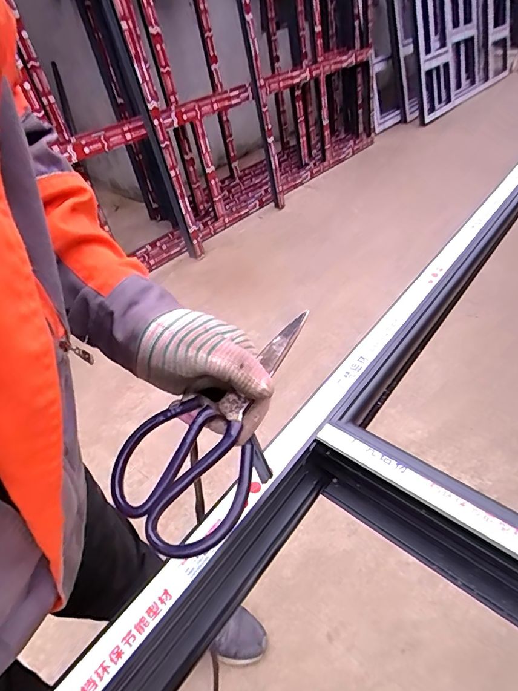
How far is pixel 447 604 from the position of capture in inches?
38.68

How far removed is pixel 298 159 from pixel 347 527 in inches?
89.36

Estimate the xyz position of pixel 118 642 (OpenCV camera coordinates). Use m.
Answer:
(-0.112, 0.236, 0.321)

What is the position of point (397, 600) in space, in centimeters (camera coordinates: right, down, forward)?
(34.7, 63.7, 101.1)

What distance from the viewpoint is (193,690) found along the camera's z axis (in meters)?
0.91

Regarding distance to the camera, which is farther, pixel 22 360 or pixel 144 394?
pixel 144 394

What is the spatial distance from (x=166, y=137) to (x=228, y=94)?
0.50 m

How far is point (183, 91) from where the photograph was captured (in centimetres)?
228.8

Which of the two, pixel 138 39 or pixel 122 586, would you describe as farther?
pixel 138 39

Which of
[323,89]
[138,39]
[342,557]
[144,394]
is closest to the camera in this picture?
[342,557]

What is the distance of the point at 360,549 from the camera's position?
1102mm

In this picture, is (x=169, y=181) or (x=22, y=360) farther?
(x=169, y=181)

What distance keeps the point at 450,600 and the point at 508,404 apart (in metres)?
0.69

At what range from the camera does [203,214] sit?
2.30 metres

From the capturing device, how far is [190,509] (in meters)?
1.21

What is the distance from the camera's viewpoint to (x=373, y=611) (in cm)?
100.2

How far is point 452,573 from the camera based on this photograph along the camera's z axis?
15.45 inches

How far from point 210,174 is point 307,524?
1791mm

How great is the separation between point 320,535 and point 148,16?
2151 mm

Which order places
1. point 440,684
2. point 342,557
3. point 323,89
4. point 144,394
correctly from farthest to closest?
point 323,89
point 144,394
point 342,557
point 440,684

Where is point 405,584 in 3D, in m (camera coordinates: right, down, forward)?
(0.374, 0.609, 1.031)

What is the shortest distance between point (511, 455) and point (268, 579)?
86.2 centimetres

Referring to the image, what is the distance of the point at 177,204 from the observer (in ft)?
6.51
